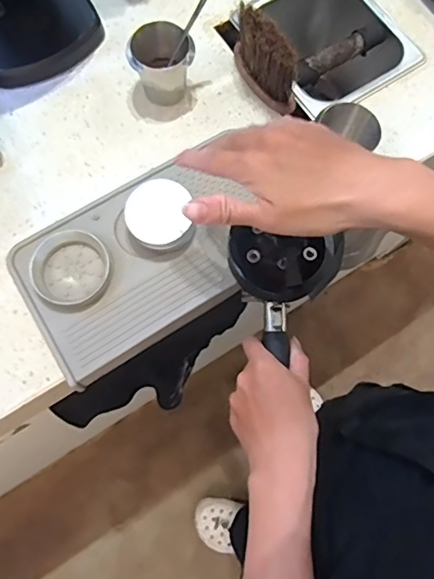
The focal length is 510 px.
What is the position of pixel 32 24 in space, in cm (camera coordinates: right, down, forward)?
(-19.7, -28.3, 52.1)

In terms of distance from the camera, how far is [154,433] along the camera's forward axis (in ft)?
4.053

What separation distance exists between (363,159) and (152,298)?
25.1 cm

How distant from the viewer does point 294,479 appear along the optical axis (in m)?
0.370

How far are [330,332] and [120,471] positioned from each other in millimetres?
588

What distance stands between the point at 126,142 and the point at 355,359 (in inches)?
36.54

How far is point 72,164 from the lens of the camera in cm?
50.5

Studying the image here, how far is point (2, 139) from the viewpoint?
0.508m

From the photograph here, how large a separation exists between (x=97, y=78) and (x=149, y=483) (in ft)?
3.178

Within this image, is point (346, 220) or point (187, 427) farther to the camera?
point (187, 427)

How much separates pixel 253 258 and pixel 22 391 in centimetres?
23.2

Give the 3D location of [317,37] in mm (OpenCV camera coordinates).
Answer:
(130, -326, 625)

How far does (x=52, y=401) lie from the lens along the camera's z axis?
1.782 ft

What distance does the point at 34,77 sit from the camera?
52.2 cm

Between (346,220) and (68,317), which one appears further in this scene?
(68,317)

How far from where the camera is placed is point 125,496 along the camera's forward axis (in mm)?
1223

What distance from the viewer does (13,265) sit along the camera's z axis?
0.479 metres

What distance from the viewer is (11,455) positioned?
115.5 cm

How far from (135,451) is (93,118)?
0.903m

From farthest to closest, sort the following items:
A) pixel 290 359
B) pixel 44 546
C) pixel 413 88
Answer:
pixel 44 546
pixel 413 88
pixel 290 359

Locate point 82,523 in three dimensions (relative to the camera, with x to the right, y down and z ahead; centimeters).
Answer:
(-29.9, 51.4, 120.6)

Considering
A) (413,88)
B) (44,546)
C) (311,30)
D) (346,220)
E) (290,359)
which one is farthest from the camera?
(44,546)
